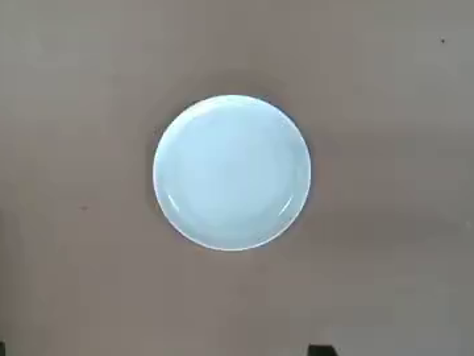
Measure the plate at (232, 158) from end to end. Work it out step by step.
Actual span ≈ 18.3 cm
Edge pixels: (153, 172), (310, 172)
Apparent span = 310 - 153 = 157 px
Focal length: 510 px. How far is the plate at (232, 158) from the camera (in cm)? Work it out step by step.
Distance = focal length × actual span / apparent span = 510 × 18.3 / 157 = 59.4 cm
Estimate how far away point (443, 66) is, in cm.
58.7
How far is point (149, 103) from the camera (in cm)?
60.4
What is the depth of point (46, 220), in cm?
63.6
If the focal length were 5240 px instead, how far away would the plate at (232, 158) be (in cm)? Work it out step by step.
Distance = focal length × actual span / apparent span = 5240 × 18.3 / 157 = 610.8 cm
